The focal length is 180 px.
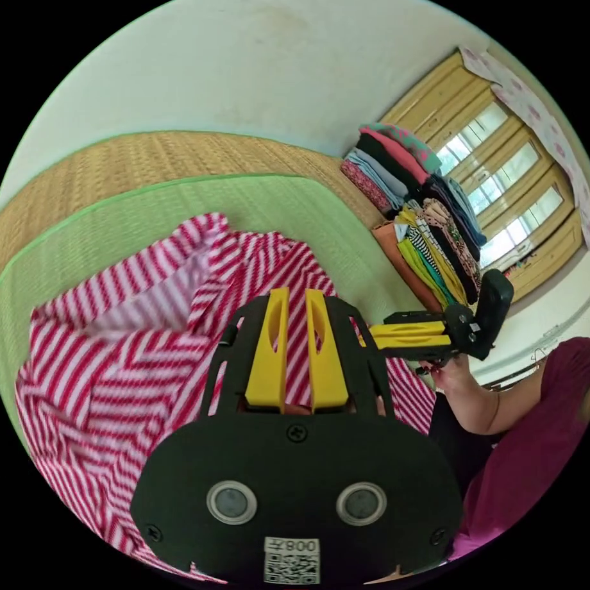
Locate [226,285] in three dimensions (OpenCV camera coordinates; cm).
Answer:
(-9.9, -1.4, 25.1)

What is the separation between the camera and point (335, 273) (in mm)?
406

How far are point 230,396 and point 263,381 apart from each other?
0.048ft

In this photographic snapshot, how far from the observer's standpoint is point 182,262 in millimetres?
222

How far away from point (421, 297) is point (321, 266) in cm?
50.9

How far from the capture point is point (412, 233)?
1.761 ft

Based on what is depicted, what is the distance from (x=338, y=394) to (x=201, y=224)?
0.26m

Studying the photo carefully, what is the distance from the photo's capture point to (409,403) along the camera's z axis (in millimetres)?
333

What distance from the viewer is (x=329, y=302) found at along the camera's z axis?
0.11m

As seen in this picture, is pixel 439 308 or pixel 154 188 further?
pixel 439 308

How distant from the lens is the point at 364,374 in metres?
0.07

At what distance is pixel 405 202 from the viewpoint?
2.855 feet

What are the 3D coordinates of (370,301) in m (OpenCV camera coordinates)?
(0.193, 0.015, 0.433)

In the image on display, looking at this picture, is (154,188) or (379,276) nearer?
(154,188)

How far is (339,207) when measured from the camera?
0.61 m

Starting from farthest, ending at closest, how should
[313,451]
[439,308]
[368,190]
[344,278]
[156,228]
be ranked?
[368,190], [439,308], [344,278], [156,228], [313,451]

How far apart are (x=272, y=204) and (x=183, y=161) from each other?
26.0 centimetres

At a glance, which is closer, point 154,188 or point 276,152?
point 154,188

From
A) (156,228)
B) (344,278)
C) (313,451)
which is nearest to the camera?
(313,451)

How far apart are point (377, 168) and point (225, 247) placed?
1.08 m

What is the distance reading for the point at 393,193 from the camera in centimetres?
86.9

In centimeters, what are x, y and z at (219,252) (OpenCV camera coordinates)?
(-11.2, -6.3, 25.0)
